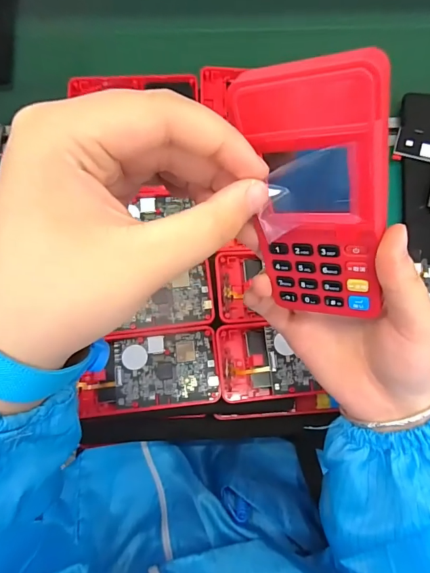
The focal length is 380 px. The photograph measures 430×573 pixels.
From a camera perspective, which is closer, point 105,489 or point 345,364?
point 345,364

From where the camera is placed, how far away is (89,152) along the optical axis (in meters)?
0.13

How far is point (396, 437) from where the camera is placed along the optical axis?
8.48 inches

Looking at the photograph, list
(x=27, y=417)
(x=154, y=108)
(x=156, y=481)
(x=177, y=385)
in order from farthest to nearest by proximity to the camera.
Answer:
(x=156, y=481) > (x=177, y=385) > (x=27, y=417) > (x=154, y=108)

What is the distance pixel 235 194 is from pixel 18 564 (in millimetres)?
232

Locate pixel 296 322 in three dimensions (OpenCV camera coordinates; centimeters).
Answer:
(5.3, 2.4, 24.5)

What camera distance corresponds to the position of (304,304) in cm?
21.4

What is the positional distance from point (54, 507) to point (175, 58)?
0.65 metres

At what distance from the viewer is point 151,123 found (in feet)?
0.44

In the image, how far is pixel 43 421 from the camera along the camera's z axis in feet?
0.57

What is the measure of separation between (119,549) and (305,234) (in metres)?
0.37

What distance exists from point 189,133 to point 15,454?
149 mm

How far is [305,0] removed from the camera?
0.68 m

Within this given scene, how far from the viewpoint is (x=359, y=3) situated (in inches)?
27.92

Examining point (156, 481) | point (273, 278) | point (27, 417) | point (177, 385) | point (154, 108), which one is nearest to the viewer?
point (154, 108)

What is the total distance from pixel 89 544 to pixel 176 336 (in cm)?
24.7

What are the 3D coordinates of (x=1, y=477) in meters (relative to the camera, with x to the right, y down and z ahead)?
(-0.087, 0.079, 0.156)

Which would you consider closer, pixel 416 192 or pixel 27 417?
pixel 27 417

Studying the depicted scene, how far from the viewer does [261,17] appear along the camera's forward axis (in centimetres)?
66.5

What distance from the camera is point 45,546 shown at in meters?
0.23

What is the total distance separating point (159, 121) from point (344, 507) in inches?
9.32

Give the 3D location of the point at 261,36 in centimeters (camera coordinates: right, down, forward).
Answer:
(8.1, -41.6, 68.1)

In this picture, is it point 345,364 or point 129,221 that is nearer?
point 129,221
